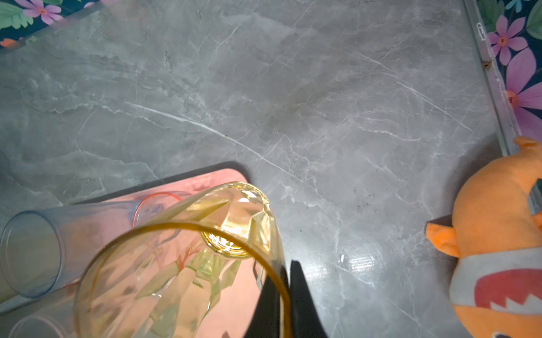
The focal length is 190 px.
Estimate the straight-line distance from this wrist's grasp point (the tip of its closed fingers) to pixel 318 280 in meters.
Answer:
0.23

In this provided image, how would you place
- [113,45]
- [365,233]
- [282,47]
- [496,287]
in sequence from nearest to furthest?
[496,287] → [365,233] → [282,47] → [113,45]

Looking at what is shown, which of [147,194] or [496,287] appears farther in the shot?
[147,194]

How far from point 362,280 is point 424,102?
25.6 centimetres

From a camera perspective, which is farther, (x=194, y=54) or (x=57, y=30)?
(x=57, y=30)

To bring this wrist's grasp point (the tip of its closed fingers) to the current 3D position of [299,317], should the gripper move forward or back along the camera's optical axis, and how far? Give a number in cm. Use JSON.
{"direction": "back", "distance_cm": 3.0}

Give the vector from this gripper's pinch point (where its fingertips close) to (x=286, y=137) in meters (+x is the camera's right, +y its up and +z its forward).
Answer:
(0.007, 0.087, 0.203)

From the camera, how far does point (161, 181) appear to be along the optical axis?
33.1cm

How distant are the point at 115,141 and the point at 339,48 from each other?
0.41 metres

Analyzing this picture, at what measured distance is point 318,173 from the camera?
11.41 inches

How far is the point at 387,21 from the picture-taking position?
27.7cm

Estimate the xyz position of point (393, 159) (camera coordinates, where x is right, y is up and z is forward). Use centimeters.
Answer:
(15.9, 0.4, 27.4)

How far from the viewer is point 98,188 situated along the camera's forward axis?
0.35 meters

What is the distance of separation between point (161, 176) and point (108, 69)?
0.21 meters

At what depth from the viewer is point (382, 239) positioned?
27.5 centimetres

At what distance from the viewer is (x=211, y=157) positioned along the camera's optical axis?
317mm

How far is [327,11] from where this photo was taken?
0.29m

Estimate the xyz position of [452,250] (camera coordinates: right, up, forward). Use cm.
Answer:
(21.5, -10.5, 24.2)

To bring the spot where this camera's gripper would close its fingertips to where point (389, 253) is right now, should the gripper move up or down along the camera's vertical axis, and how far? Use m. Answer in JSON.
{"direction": "down", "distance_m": 0.072}

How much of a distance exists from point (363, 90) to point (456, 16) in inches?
6.04

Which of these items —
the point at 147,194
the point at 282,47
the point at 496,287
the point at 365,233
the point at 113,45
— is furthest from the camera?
the point at 113,45

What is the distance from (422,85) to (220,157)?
12.48 inches

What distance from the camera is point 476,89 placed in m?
0.26

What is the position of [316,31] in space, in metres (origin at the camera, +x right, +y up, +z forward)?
(0.051, 0.189, 0.292)

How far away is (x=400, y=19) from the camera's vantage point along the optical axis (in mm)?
275

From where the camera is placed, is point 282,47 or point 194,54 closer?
point 282,47

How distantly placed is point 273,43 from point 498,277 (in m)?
0.39
